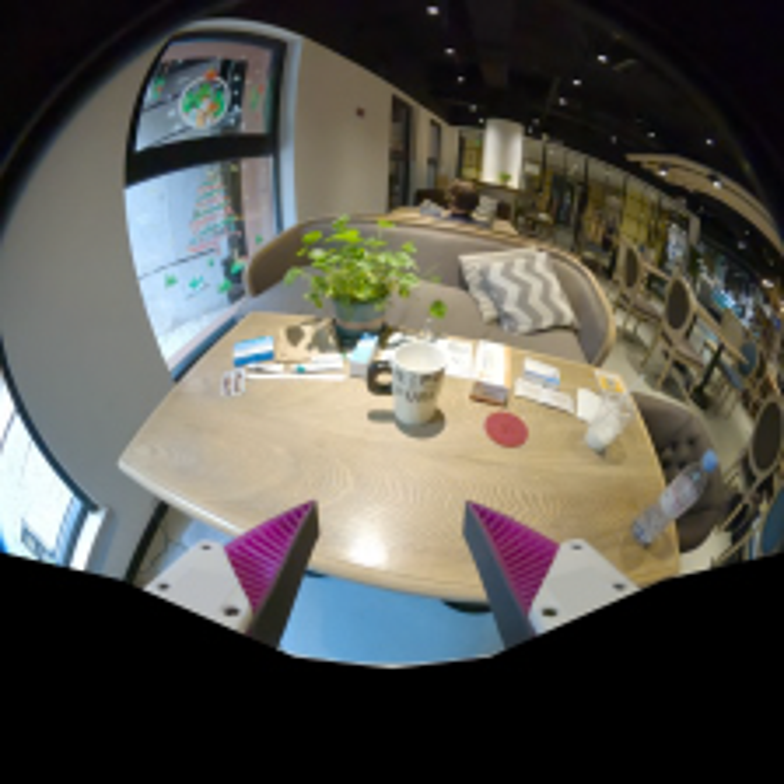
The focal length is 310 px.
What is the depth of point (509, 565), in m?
0.089
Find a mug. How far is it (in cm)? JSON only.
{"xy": [418, 383], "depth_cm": 48.8}
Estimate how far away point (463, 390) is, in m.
0.649
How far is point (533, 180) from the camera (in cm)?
443.3
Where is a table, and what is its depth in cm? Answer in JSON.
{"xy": [246, 474], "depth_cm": 46.0}
